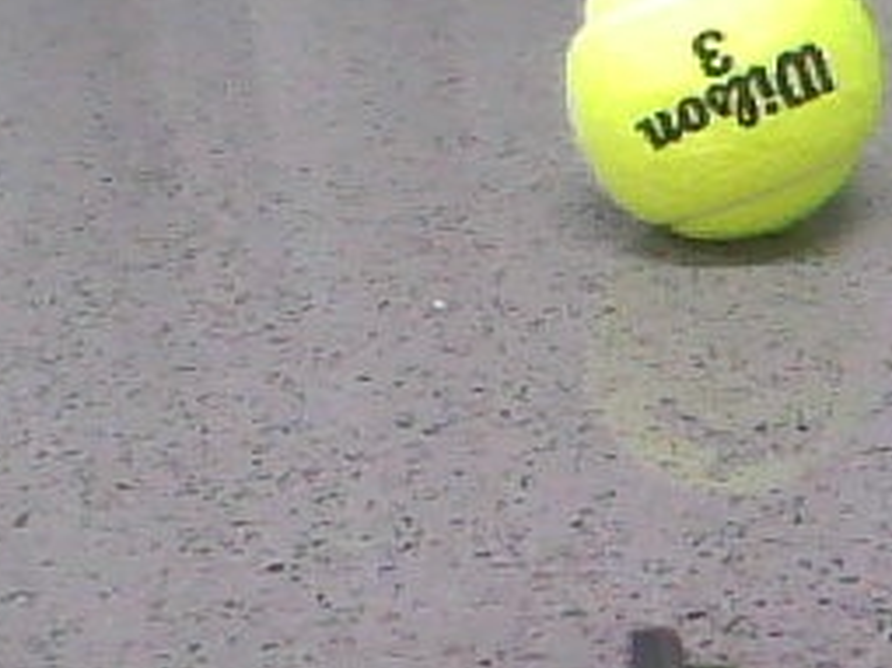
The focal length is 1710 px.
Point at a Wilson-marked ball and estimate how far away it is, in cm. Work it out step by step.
Pixel: (725, 82)
Endpoints: (564, 78), (883, 78)
Size in pixels = 883 - 564 = 319 px
Physical size ≈ 6.7 cm
Depth = focal length · physical size / size in pixels = 1710 · 6.7 / 319 = 35.9 cm
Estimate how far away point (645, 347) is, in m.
0.332
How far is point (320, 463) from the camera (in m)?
0.298
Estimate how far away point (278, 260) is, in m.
0.380
